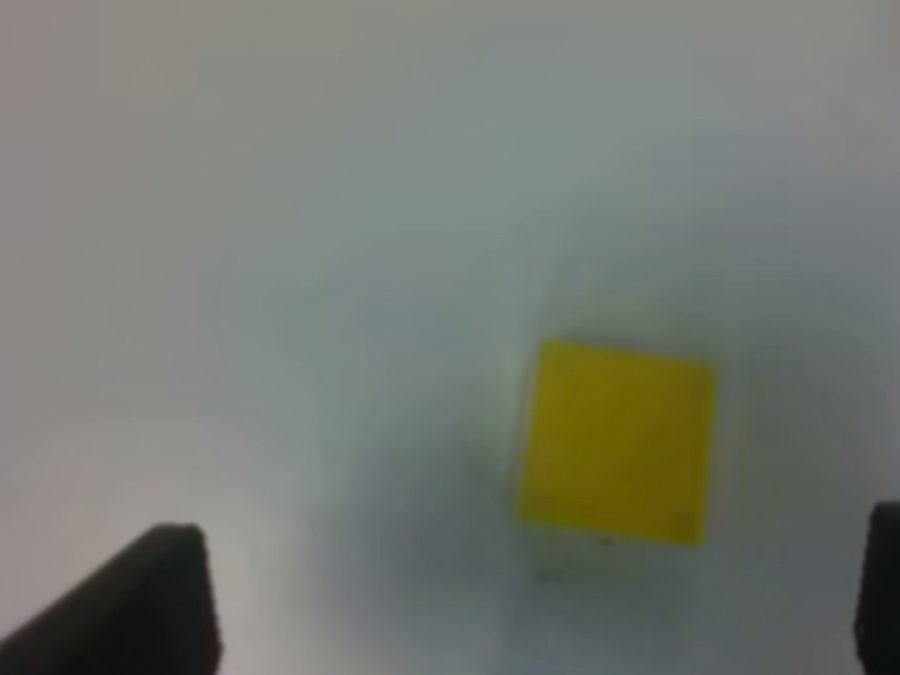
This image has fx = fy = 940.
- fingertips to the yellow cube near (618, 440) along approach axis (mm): 76
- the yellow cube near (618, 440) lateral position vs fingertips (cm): 2.6 to the right
